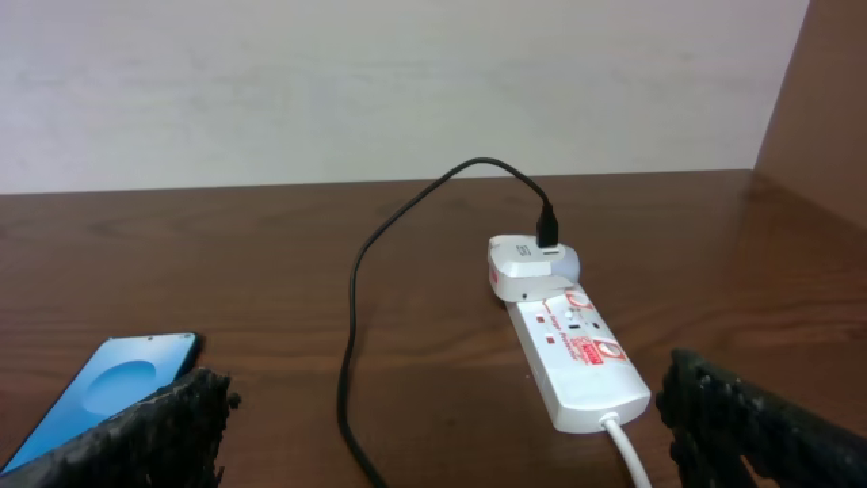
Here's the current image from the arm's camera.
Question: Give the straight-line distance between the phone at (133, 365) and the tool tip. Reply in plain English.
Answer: I'd put it at 12.1 inches.

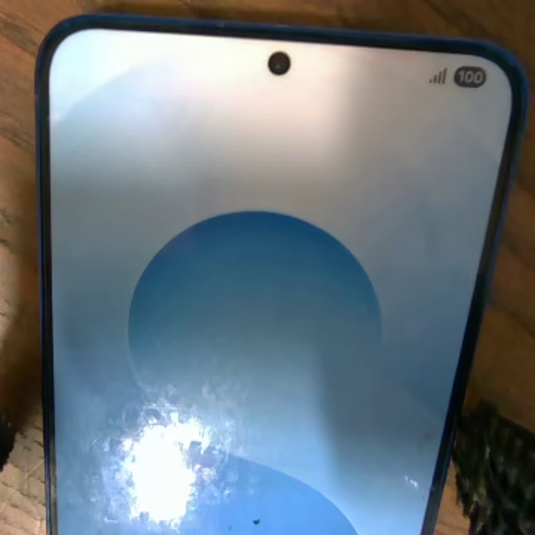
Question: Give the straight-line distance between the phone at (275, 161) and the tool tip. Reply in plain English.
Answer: I'd put it at 2.1 inches.

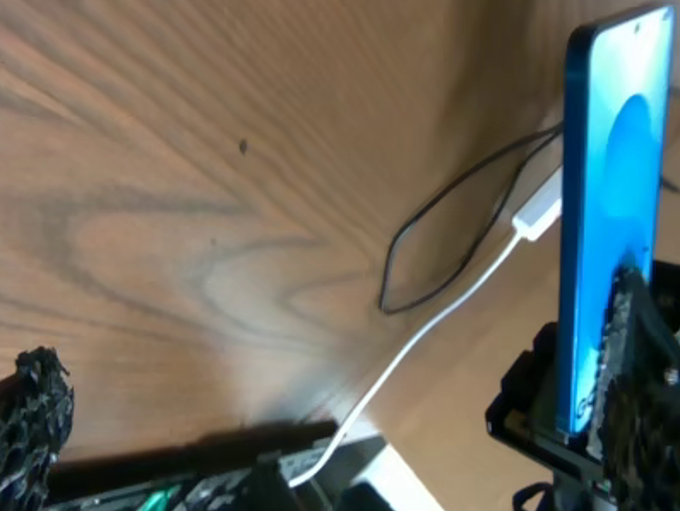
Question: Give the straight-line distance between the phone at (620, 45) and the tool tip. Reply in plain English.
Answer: I'd put it at 5.8 inches.

